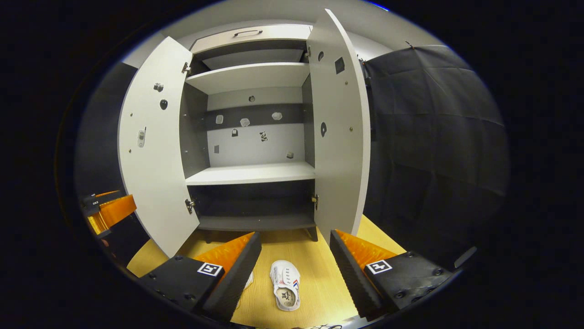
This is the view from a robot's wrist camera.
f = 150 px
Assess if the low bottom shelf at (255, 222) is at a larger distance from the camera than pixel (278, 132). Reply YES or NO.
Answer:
NO
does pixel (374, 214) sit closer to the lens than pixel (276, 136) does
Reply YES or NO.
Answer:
NO
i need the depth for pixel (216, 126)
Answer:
approx. 64.7 centimeters
